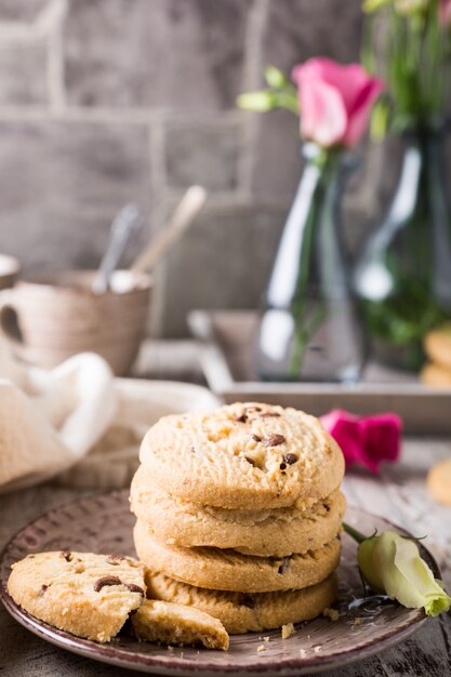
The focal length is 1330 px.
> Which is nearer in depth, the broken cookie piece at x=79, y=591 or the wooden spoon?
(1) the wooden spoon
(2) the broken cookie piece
2
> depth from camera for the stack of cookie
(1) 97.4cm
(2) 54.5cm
2
